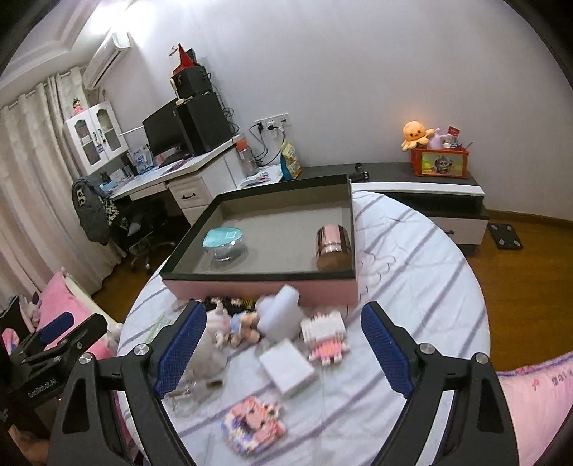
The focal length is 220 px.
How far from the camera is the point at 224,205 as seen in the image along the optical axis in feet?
1.547

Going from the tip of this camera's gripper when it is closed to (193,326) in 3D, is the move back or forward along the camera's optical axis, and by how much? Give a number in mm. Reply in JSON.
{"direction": "back", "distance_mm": 35}

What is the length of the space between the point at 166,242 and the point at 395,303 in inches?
80.82

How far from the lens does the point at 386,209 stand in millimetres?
351

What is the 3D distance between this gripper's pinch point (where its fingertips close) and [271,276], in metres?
0.110

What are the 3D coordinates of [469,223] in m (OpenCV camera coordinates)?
(0.990, -0.117, 0.852)

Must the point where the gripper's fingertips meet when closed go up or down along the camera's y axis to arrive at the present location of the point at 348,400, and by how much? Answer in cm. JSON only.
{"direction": "down", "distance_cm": 10.5}

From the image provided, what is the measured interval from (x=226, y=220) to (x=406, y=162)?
1199 mm

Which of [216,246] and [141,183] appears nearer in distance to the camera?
[216,246]

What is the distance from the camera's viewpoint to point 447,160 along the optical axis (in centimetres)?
85.5

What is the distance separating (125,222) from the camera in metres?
1.512

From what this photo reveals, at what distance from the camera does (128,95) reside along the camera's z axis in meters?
1.376

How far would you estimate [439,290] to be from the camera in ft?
0.686

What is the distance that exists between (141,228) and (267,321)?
1838mm

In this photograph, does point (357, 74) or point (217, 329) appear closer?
point (217, 329)

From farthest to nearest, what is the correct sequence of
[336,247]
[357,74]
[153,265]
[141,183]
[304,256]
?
[153,265], [141,183], [357,74], [304,256], [336,247]

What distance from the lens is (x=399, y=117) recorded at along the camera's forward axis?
0.987 metres

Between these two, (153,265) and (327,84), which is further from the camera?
(153,265)

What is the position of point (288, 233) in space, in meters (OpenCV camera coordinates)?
(0.011, -0.020, 0.374)

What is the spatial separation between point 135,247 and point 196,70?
5.135ft

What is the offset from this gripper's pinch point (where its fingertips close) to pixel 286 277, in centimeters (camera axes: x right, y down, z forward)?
(0.3, -0.3, 10.4)

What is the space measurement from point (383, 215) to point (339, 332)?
22.4cm

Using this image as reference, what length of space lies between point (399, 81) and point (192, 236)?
1.291 m

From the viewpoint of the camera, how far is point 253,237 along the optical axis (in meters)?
0.397

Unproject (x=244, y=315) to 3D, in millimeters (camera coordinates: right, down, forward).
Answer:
(-44, 80, 243)

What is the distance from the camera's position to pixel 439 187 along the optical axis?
2.836 ft

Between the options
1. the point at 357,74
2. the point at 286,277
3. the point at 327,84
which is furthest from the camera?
the point at 327,84
